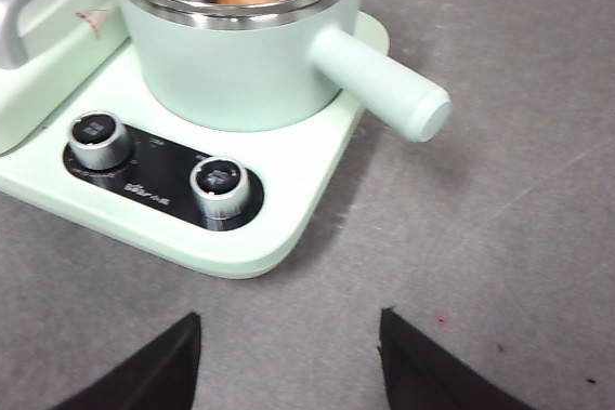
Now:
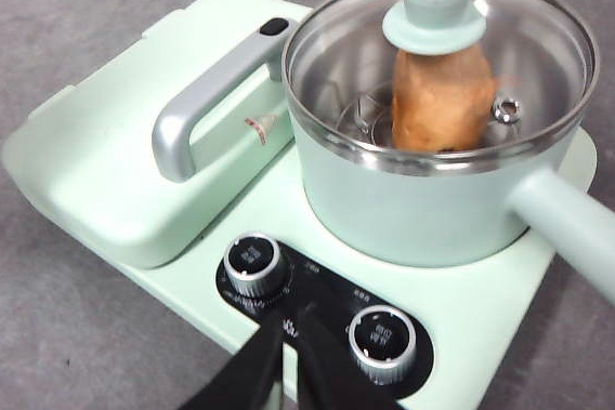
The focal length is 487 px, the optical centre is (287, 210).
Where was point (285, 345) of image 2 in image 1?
[138, 204]
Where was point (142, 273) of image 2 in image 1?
out of view
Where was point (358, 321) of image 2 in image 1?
[199, 169]
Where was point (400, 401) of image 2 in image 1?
[239, 228]
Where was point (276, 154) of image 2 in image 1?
[112, 52]
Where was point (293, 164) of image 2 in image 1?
[131, 61]
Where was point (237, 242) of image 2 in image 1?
[79, 120]
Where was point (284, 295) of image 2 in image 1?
[132, 166]
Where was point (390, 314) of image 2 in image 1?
[225, 161]
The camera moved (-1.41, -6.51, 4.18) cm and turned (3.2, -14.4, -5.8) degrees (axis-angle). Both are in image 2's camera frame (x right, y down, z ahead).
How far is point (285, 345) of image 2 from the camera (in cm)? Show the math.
Match in image 1: (138, 204)
Lens distortion: small
With the camera's turn undone = (138, 204) rotated by (-3.2, 14.4, 5.8) degrees = (265, 223)
Parallax in y = 223 - 345 = -122 px
Pixels from centre = 223 - 210 = 13 px
Depth = (focal length · move down - pixels from centre · move ahead) / parallax = (487 · (-6.51) - 13 · 4.18) / (-122) = (-3170.37 - 54.34) / (-122) = -3224.71 / (-122) = 26.4 cm
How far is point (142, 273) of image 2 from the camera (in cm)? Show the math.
Match in image 1: out of view, so can't triangulate
Estimated depth ≈ 30.5 cm
